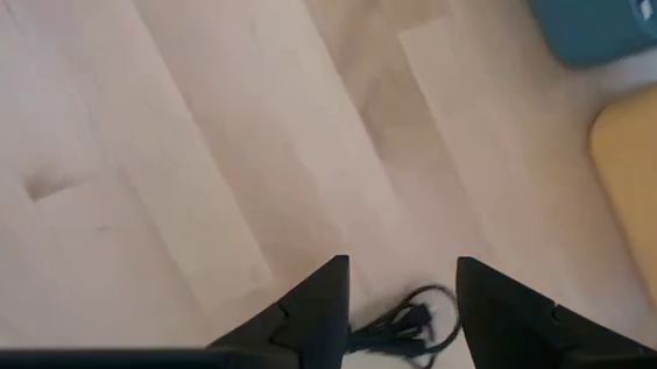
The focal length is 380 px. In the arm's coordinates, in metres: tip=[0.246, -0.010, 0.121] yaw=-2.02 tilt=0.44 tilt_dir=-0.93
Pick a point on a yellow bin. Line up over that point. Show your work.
Yellow bin: at (650, 176)
Where the gripper would land: (342, 242)
Error right in the image: about 0.191 m
Error up in the image: about 0.042 m
Image right, in the arm's axes = (cos(yaw), sin(yaw)) = (cos(-2.02), sin(-2.02)) = (-0.434, -0.901)
Image up, in the arm's axes = (-sin(yaw), cos(yaw)) = (0.901, -0.434)
Move = error right * image right + error up * image up = 0.191 * (-0.434, -0.901) + 0.042 * (0.901, -0.434) = (-0.045, -0.190) m
Goal = tip + move = (0.246, -0.010) + (-0.045, -0.190) = (0.201, -0.200) m
Distance to move = sqrt((-0.045)^2 + (-0.190)^2) = 0.195 m
Lined up before the move (within 0.02 m)? 0.195 >= 0.02, so no
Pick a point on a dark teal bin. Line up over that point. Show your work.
Dark teal bin: at (599, 30)
Where the gripper would land: (342, 242)
Error right in the image: about 0.151 m
Error up in the image: about 0.131 m
Image right, in the arm's axes = (cos(yaw), sin(yaw)) = (cos(-2.02), sin(-2.02)) = (-0.434, -0.901)
Image up, in the arm's axes = (-sin(yaw), cos(yaw)) = (0.901, -0.434)
Move = error right * image right + error up * image up = 0.151 * (-0.434, -0.901) + 0.131 * (0.901, -0.434) = (0.052, -0.193) m
Goal = tip + move = (0.246, -0.010) + (0.052, -0.193) = (0.298, -0.203) m
Distance to move = sqrt(0.052^2 + (-0.193)^2) = 0.200 m
Lined up before the move (within 0.02 m)? 0.200 >= 0.02, so no
